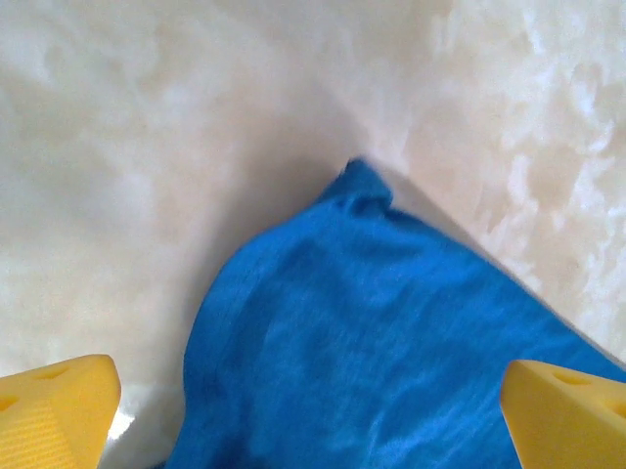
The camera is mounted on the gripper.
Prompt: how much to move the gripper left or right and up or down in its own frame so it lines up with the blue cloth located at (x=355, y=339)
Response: Right: 2.0cm and down: 4.1cm.

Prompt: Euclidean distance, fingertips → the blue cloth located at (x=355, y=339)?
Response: 7.7cm.

